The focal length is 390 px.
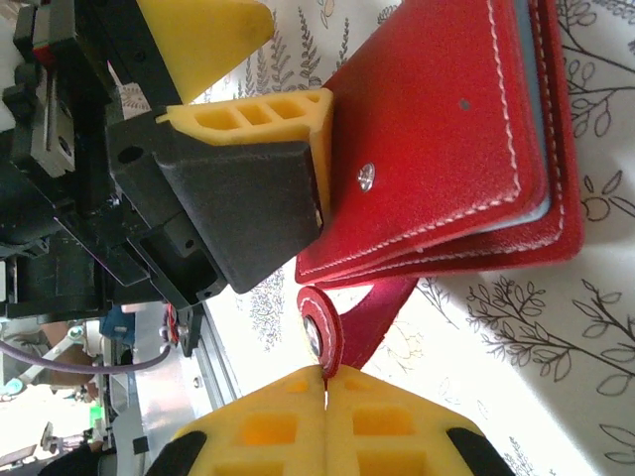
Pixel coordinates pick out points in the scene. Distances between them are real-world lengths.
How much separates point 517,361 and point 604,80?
65mm

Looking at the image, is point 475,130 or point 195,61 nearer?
point 475,130

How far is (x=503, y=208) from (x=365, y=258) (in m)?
0.05

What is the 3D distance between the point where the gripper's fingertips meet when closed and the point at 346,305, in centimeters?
6.4

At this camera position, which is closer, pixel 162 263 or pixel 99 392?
pixel 162 263

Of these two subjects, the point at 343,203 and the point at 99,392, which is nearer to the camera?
the point at 343,203

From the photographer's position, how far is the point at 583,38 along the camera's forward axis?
8.0 cm

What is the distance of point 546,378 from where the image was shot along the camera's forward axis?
89mm

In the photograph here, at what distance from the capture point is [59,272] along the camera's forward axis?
33.8 cm

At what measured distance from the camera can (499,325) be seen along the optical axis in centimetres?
9.9

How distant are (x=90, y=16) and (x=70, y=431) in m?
3.68

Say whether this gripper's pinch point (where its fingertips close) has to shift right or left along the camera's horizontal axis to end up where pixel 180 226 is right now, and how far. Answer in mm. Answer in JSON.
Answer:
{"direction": "left", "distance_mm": 40}

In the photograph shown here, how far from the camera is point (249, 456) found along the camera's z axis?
5.8 centimetres

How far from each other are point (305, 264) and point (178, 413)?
38.6 centimetres

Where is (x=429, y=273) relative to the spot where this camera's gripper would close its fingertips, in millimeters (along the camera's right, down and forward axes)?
(28, -26, 11)

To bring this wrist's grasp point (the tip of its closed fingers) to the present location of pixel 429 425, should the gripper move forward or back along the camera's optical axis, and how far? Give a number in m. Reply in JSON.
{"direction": "back", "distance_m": 0.029}

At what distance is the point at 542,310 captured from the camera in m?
0.09

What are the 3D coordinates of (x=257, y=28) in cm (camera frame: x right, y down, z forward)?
(-3.1, -10.3, 18.8)

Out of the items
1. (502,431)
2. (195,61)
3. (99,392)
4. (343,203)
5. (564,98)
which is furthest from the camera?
(99,392)

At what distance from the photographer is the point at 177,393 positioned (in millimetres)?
445

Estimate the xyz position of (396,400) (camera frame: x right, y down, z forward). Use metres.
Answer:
(0.014, 0.030, 0.072)

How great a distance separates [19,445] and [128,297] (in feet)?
11.44

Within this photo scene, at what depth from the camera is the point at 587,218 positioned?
80 millimetres

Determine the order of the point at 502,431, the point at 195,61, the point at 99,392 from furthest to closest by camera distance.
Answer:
the point at 99,392
the point at 195,61
the point at 502,431

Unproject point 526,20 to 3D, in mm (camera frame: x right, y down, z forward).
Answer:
(40, -43, 75)

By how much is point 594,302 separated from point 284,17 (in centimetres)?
18.4

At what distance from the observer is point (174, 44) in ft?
0.59
